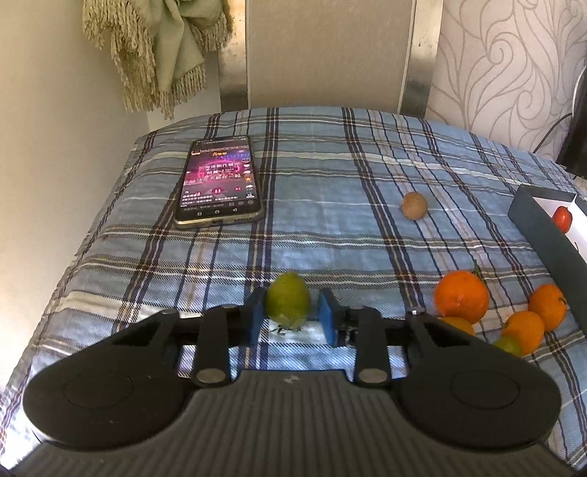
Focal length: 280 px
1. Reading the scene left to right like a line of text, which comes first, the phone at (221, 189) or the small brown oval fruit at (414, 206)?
the phone
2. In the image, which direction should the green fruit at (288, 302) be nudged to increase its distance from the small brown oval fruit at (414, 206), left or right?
left
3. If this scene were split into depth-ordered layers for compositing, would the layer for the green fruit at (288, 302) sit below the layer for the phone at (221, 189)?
no
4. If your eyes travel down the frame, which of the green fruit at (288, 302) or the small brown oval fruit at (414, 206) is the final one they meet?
the green fruit
